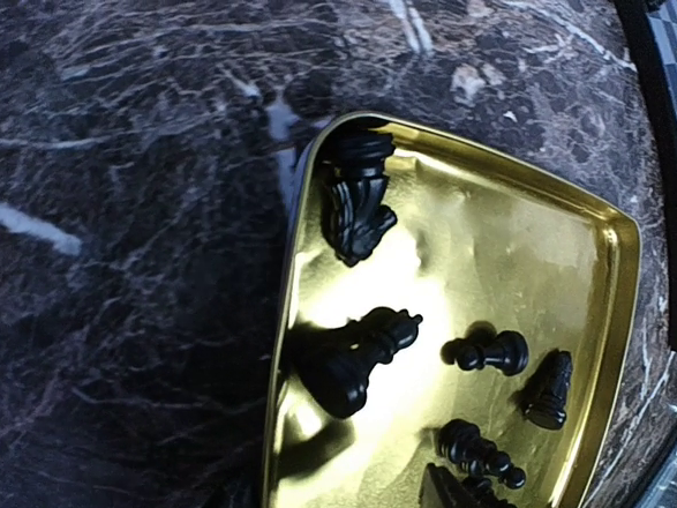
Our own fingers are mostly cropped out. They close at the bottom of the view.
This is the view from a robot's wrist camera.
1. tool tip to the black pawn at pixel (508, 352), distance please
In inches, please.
2.7 inches
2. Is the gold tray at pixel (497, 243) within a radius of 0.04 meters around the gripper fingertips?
no
